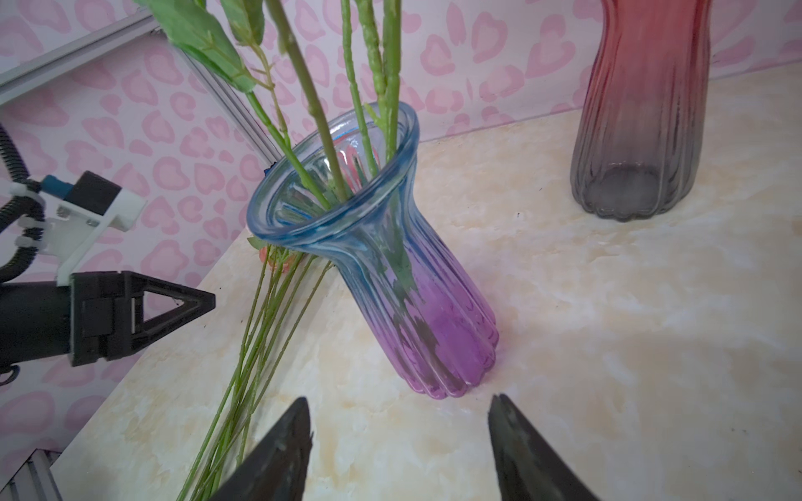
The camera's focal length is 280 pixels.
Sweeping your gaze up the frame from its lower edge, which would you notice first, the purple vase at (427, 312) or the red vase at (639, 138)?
The purple vase
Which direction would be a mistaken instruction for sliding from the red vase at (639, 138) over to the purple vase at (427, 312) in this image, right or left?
Right
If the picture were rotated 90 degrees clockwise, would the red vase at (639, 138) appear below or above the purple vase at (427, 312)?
Below
